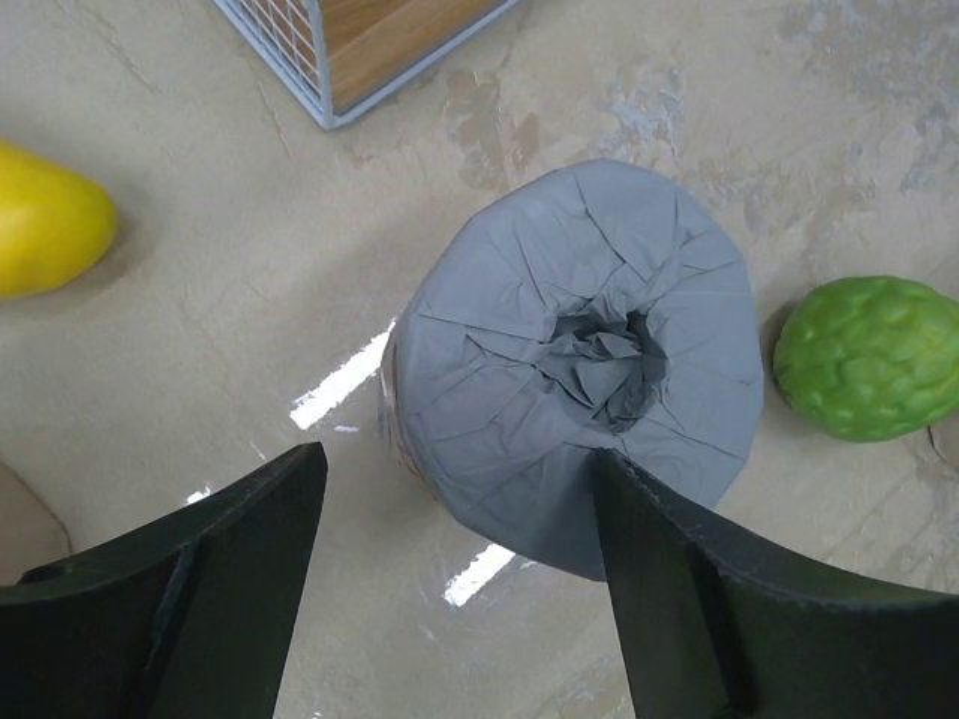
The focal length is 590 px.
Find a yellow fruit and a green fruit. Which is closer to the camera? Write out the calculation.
Yellow fruit: pixel (57, 217), depth ≈ 19.6 cm
Green fruit: pixel (866, 348), depth ≈ 23.0 cm
Compare the depths: 19.6 < 23.0
Closer to the camera: yellow fruit
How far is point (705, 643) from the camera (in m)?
0.08
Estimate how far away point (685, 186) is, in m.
0.29
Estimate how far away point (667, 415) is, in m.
0.15
